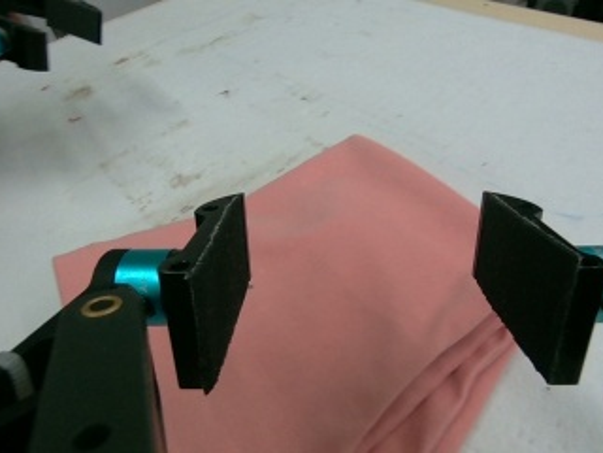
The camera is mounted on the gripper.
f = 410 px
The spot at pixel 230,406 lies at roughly 17 cm from the camera.
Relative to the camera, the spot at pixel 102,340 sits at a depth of 6 cm.
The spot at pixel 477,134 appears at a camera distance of 26 cm.
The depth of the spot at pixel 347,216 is 21 cm.
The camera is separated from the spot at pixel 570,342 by 7 cm.
